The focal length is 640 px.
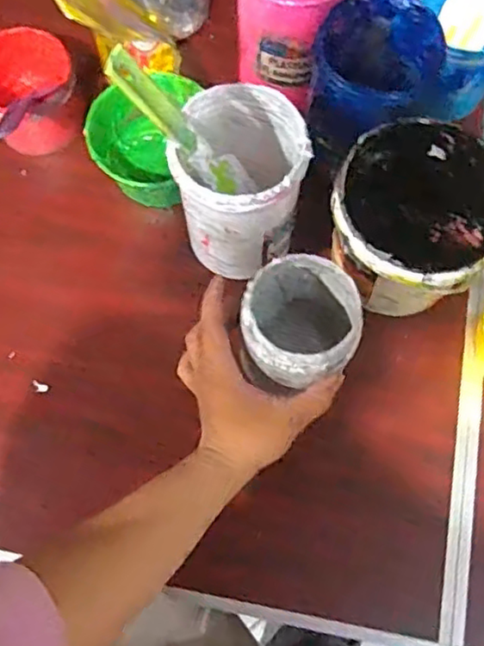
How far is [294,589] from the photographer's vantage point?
504 millimetres

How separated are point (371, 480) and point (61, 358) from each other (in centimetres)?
28.0

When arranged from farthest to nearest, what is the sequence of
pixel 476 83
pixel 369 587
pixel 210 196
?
1. pixel 476 83
2. pixel 369 587
3. pixel 210 196

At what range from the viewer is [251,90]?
1.494ft

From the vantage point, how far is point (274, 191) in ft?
1.40

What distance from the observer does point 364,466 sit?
530mm

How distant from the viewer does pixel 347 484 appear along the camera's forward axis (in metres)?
0.53

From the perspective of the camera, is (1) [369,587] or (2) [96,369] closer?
(1) [369,587]

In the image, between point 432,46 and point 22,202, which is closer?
point 432,46

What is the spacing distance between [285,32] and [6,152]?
11.11 inches

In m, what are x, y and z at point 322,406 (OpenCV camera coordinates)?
(0.055, 0.057, 0.440)

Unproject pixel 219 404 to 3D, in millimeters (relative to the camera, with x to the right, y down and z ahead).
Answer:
(-15, 55, 433)

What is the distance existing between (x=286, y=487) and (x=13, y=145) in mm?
399

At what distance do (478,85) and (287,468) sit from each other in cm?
37.1

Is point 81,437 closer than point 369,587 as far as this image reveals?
No

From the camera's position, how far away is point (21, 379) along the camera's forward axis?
0.54m

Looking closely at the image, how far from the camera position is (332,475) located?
53.1cm

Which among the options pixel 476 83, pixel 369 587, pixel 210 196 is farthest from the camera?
pixel 476 83

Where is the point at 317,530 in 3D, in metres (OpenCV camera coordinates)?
(0.061, 0.166, 0.520)

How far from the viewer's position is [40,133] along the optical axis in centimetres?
60.2

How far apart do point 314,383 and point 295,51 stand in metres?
0.28

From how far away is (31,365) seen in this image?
0.54 metres

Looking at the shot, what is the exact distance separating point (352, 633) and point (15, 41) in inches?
22.22
